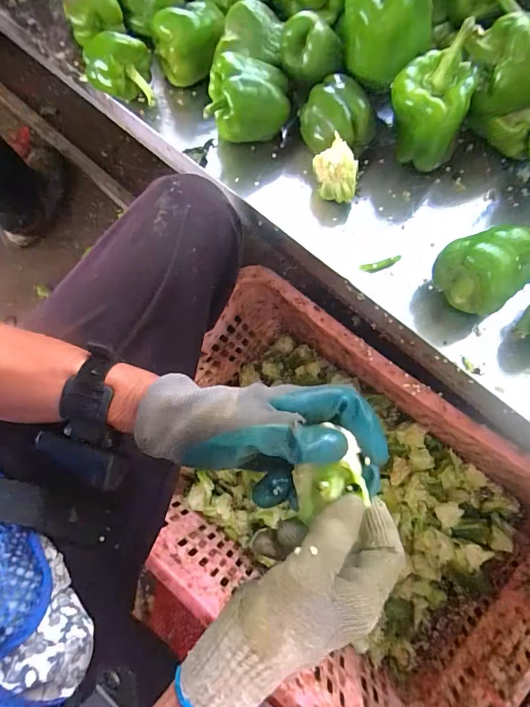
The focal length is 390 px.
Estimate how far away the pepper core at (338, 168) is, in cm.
41.7
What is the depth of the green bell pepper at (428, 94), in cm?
39.2
